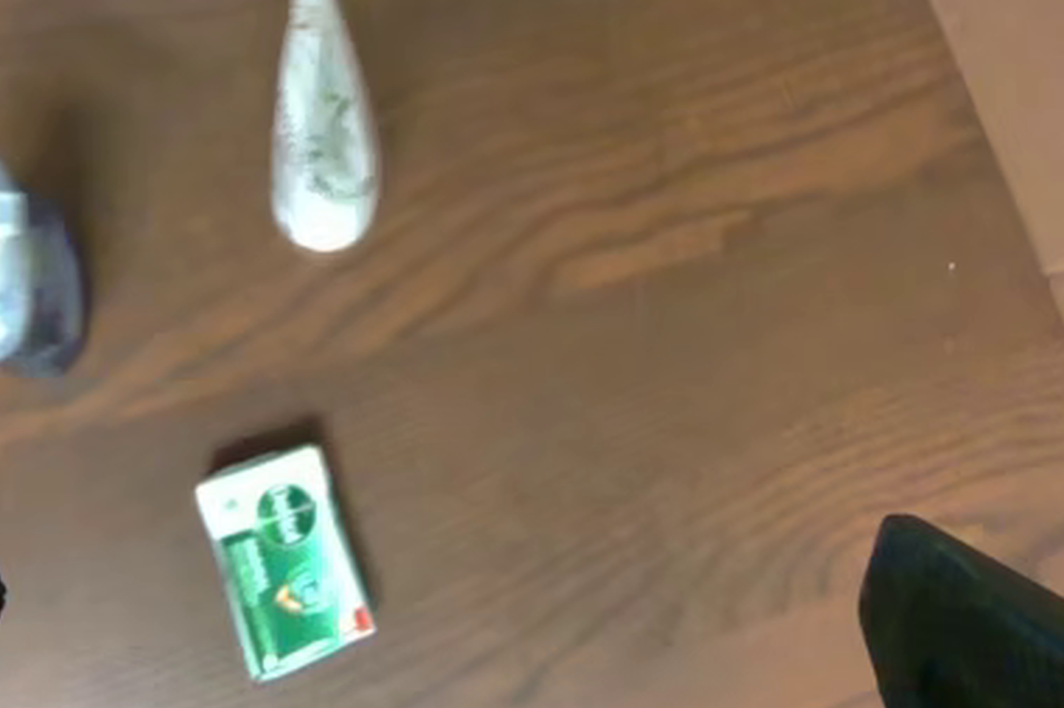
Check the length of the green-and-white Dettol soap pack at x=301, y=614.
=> Around 8.8cm, longest side.
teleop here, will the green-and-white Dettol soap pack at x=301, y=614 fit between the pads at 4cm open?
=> No
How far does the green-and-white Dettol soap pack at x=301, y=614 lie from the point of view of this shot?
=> Maybe 39.4cm.
